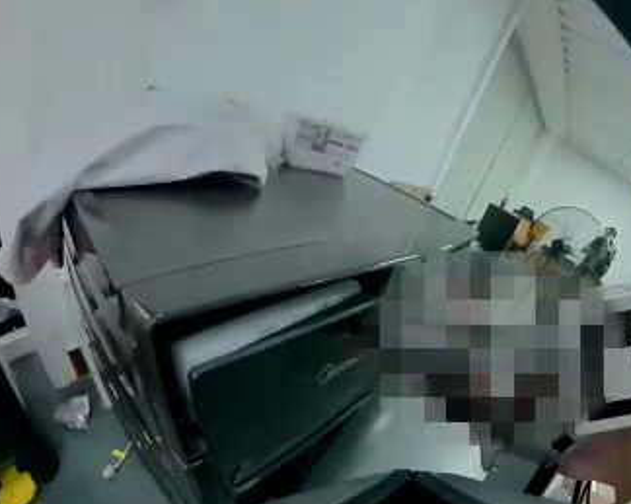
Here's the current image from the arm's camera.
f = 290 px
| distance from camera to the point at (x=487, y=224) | 2772 mm |
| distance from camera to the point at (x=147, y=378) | 166 mm |
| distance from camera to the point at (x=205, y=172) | 300 mm |
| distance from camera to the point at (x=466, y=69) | 1677 mm |
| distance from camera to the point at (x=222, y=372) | 172 mm |
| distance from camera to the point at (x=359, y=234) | 310 mm |
